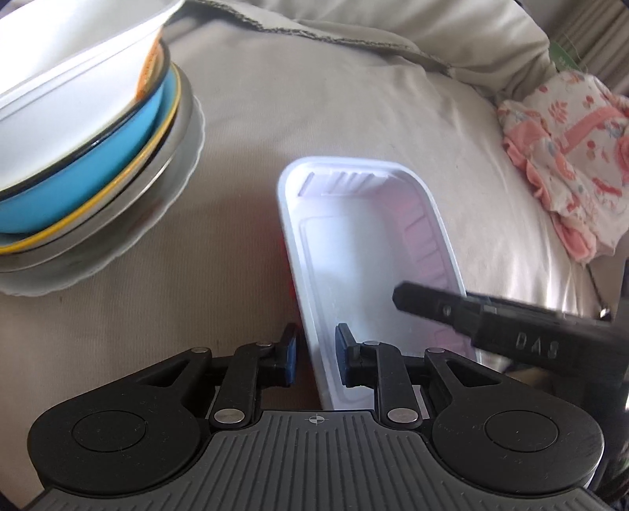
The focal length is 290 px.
point <457, 165> further than 0.7 metres from cam
Return a boolean.
Answer: false
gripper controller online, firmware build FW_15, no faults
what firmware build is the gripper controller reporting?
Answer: The gripper controller is reporting firmware build FW_15.
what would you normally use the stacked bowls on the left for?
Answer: They're normally used for holding or serving food.
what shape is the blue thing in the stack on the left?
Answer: The blue one is round.
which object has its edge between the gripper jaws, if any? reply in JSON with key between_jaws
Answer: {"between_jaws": "white tray"}
